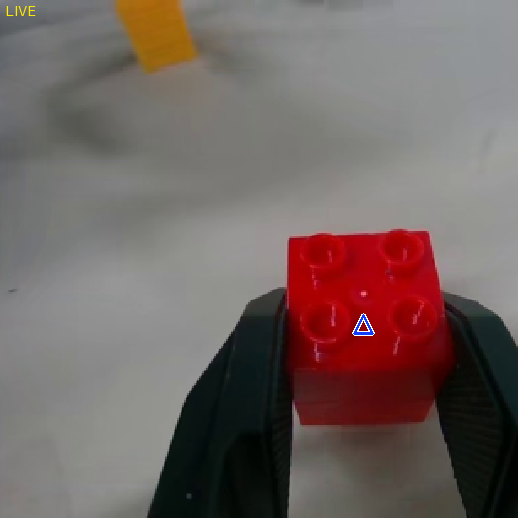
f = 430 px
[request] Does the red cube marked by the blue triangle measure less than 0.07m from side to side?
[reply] Yes.
